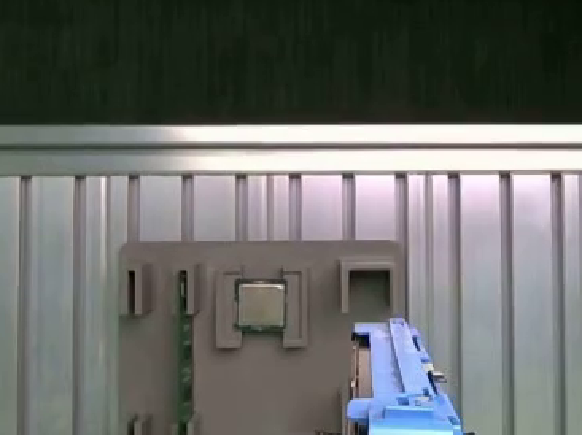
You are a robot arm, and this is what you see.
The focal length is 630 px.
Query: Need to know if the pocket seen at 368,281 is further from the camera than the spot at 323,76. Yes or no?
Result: No.
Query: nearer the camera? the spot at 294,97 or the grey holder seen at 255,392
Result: The grey holder seen at 255,392.
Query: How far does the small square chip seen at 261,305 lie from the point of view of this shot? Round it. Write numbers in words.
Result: Forty-five centimetres.
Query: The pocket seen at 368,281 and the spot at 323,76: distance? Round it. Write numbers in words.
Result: Eighty-seven centimetres.
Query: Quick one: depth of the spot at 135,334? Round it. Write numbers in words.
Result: Forty-seven centimetres.
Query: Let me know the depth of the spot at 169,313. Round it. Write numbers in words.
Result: Forty-seven centimetres.
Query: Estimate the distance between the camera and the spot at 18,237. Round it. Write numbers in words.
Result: Forty-eight centimetres.
